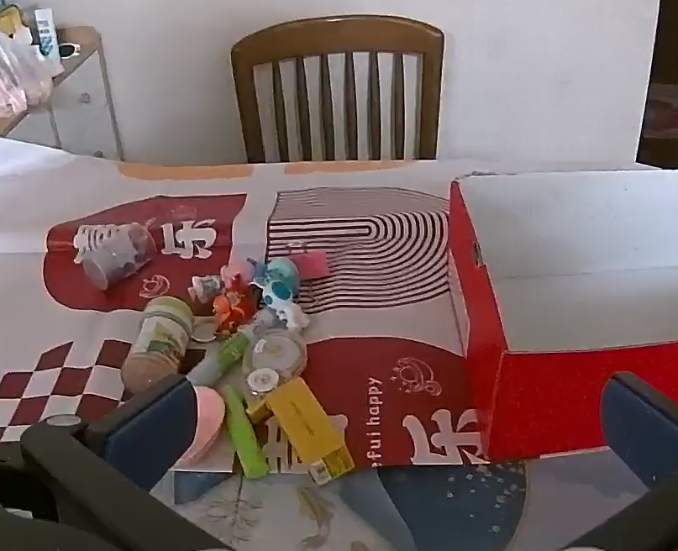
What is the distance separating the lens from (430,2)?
1.224m

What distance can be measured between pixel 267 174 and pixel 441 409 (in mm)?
411

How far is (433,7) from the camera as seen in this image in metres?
1.231

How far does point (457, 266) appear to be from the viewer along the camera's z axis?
501 mm

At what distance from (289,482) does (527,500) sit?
15.8 centimetres

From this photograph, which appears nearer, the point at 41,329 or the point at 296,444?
the point at 296,444

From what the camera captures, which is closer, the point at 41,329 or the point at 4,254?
the point at 41,329

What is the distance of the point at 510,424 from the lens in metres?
0.385

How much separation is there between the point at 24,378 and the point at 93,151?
88.6 cm

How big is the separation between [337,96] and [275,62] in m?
0.167

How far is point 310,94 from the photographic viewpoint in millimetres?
1339

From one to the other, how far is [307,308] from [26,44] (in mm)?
906

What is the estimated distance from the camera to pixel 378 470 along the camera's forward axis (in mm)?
413

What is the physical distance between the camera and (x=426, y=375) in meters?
0.475

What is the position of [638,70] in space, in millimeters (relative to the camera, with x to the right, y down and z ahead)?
(698, -478, 1300)

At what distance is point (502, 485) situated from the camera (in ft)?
1.291

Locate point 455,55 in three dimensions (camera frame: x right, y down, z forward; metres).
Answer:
(0.250, -0.478, 1.295)

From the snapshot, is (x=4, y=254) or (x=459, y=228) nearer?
(x=459, y=228)

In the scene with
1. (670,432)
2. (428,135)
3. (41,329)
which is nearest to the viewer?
(670,432)

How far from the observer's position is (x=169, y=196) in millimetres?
723

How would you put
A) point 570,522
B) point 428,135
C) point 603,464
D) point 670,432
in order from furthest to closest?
point 428,135, point 603,464, point 570,522, point 670,432

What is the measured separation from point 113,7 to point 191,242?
0.882 m

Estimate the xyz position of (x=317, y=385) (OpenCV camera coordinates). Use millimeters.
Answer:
(-17, 83, 473)
